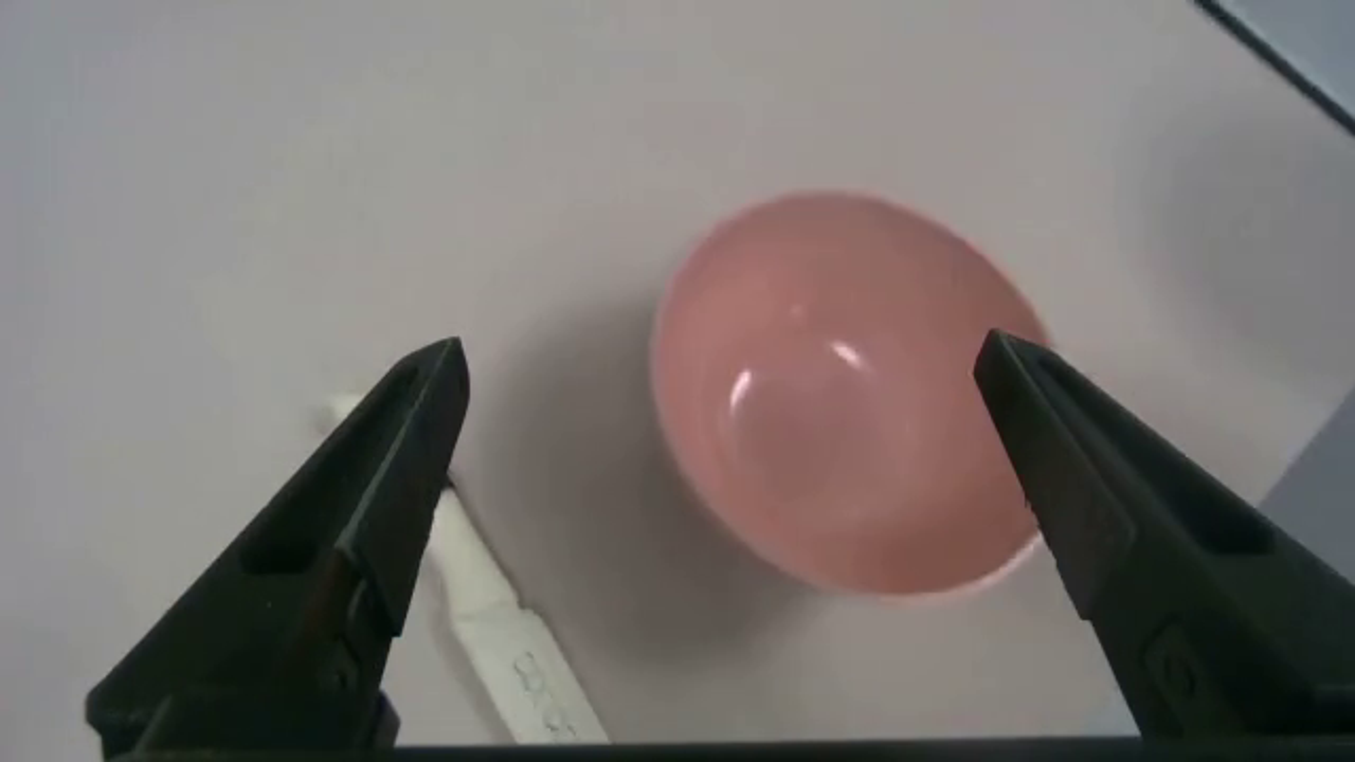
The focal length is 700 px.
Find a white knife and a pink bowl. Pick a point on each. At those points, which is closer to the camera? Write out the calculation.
White knife: pixel (498, 648), depth ≈ 23.0 cm
Pink bowl: pixel (850, 392), depth ≈ 29.6 cm
Depths: 23.0 < 29.6
Closer to the camera: white knife
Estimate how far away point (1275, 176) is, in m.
0.434
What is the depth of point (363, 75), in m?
0.321
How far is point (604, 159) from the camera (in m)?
0.328
